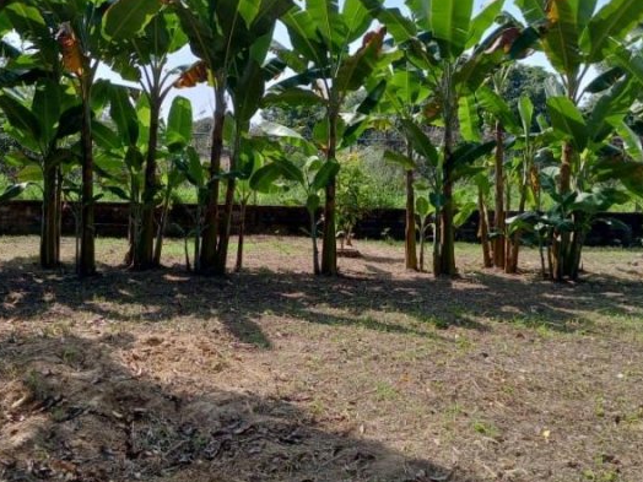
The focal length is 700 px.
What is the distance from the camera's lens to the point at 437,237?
8.96 metres

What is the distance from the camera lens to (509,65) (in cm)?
926

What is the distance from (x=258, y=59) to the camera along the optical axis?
310 inches

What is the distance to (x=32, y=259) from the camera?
29.1 feet

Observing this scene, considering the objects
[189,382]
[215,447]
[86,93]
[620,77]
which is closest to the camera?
[215,447]

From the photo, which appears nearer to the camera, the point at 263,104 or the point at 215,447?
the point at 215,447

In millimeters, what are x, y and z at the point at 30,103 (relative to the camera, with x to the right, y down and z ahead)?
(-3573, -1682, 8172)

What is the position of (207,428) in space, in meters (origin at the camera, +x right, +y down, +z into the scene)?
(-0.57, 0.94, 3.50)

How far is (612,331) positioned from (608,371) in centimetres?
134

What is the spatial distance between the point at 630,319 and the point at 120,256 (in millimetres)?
6421

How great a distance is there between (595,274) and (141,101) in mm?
6795

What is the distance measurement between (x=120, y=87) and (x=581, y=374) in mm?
5845

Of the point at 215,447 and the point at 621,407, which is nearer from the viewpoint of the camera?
the point at 215,447

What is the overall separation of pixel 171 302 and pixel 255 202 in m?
7.01

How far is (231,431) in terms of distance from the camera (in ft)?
11.4

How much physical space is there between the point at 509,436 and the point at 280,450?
1.18 m

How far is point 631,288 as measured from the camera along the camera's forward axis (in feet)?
28.9

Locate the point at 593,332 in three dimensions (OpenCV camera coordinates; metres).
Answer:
(2.22, 0.75, 5.99)

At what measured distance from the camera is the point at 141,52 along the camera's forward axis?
25.3 feet

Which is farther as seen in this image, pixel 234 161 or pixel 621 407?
pixel 234 161

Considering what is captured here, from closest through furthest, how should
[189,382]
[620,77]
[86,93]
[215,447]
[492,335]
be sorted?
1. [215,447]
2. [189,382]
3. [492,335]
4. [86,93]
5. [620,77]

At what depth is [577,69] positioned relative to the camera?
8.69m

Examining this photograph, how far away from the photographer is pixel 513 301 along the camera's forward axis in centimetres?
744
